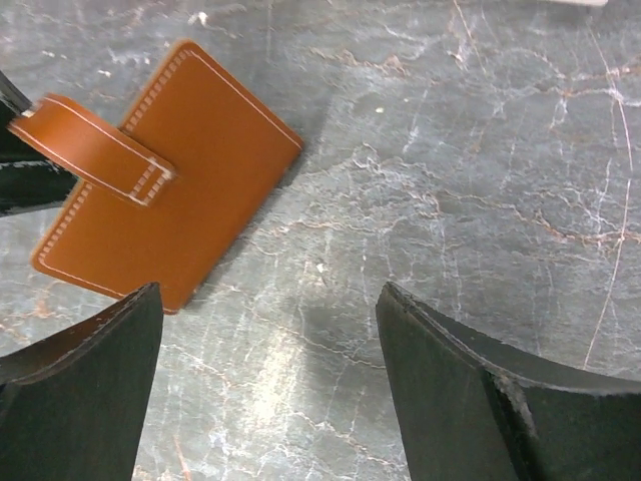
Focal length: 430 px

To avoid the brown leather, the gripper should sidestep right.
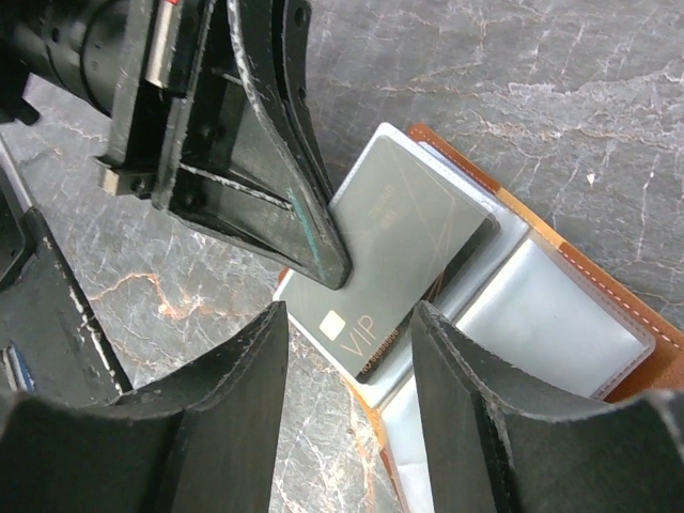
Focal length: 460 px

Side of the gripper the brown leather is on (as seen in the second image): right
